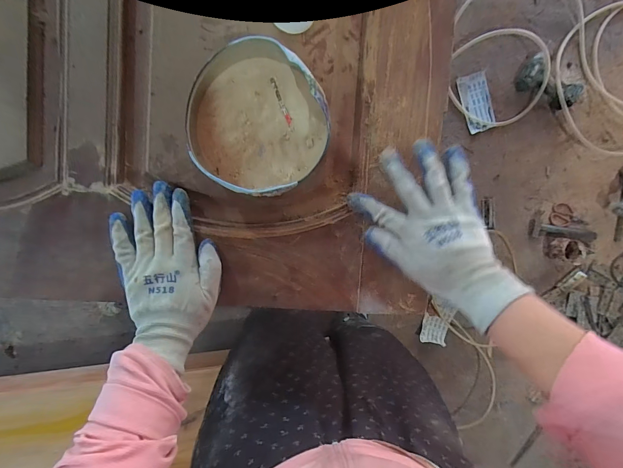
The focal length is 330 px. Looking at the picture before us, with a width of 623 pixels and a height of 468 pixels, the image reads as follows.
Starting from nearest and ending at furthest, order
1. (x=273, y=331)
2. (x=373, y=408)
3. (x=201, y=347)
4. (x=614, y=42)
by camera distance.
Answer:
(x=373, y=408), (x=273, y=331), (x=201, y=347), (x=614, y=42)

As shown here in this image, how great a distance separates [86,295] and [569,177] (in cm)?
151.7

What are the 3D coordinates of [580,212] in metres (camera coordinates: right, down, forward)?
(1.015, -0.081, 1.229)

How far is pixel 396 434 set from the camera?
1.426 ft

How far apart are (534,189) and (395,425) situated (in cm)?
114.2

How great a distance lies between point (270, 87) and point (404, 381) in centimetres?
50.0

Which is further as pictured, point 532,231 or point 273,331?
point 532,231

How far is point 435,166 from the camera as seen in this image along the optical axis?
13.66 inches

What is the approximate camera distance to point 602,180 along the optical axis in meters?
1.240

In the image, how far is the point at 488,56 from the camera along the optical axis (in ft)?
3.758

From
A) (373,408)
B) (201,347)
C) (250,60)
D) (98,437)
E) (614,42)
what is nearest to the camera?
(98,437)

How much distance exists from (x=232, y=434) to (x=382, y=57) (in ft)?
1.648

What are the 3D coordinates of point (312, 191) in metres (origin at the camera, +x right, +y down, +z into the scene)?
(0.001, -0.052, 0.406)

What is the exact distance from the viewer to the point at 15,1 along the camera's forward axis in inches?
13.80

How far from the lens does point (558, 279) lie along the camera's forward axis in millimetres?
1251

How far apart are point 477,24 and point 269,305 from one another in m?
1.287

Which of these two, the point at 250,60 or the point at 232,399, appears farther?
the point at 232,399

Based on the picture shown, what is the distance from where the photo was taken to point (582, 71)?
1187mm

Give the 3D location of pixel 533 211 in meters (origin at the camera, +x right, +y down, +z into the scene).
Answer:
(0.837, -0.086, 1.226)

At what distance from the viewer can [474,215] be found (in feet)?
1.157

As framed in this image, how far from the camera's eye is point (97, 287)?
1.264 feet

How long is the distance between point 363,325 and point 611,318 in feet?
3.729

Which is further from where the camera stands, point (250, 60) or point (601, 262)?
point (601, 262)
